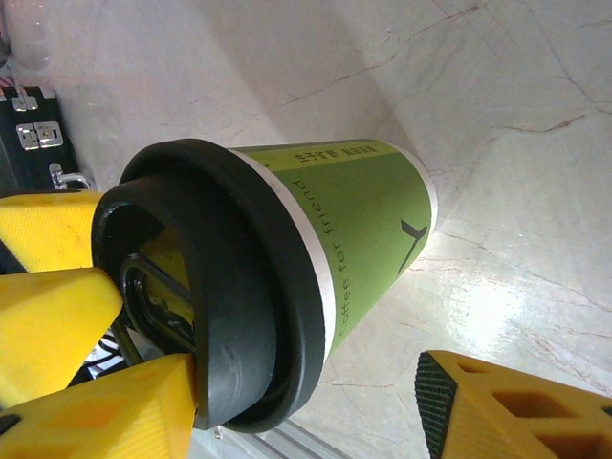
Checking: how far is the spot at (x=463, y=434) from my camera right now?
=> 6.7 cm.
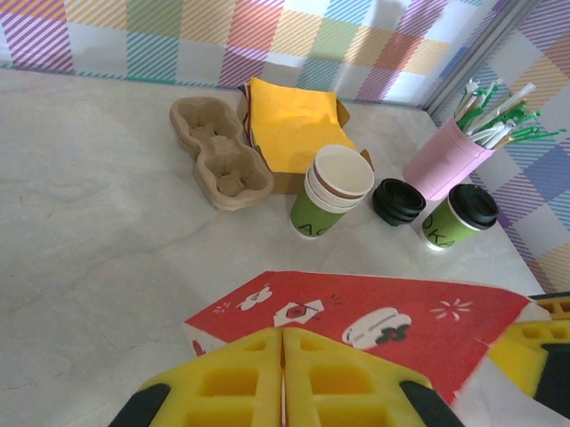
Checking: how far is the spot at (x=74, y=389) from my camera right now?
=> 36.3 cm.
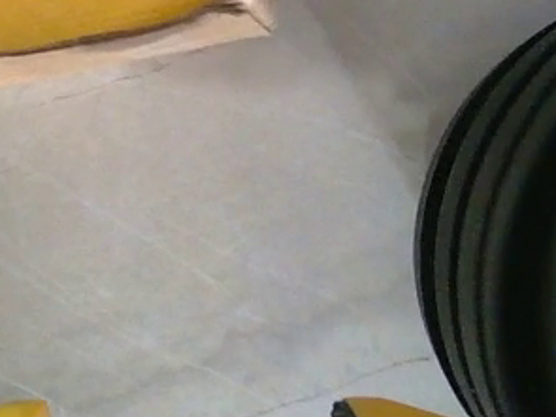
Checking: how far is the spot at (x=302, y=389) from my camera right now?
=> 15.9 cm.
